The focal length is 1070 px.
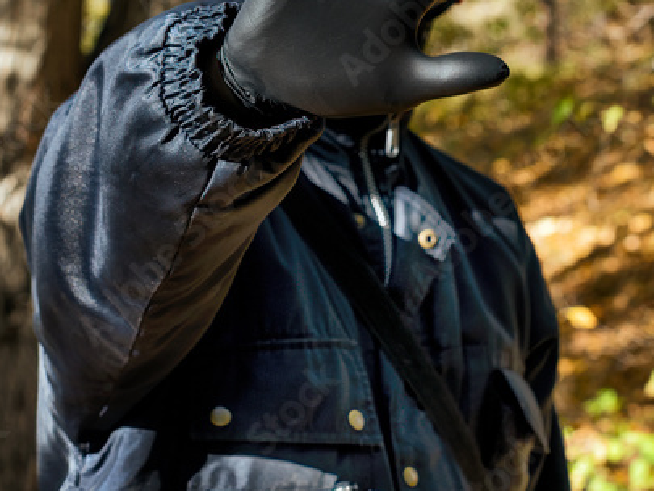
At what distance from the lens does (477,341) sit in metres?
1.55

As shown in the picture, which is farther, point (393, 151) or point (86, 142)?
point (393, 151)

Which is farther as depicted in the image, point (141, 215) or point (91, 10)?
point (91, 10)

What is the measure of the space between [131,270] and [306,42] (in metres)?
0.29

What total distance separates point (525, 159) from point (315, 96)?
7655 mm

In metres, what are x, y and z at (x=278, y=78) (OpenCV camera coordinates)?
(-0.05, -0.16, 1.03)

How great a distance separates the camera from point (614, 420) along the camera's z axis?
514 cm

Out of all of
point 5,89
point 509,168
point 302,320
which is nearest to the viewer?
point 302,320

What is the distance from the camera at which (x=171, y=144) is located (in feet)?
3.42

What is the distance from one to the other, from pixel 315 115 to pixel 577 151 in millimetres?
9356

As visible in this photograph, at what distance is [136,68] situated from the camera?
1076 millimetres

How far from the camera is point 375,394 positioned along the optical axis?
4.60 feet

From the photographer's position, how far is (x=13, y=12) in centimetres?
335

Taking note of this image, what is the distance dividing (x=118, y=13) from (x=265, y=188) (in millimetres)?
2438

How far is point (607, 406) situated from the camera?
3622 mm

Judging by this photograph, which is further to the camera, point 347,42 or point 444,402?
point 444,402

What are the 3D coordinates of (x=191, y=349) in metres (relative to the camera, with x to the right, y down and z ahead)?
(-0.16, 0.12, 1.24)

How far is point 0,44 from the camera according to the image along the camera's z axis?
11.0 ft

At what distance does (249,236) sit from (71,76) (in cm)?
251

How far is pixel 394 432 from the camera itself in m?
1.39

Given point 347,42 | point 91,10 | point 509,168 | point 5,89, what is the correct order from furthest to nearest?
point 509,168
point 91,10
point 5,89
point 347,42

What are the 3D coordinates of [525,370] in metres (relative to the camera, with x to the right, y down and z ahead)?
(0.32, 0.20, 1.75)

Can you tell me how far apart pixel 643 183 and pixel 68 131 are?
8.30m
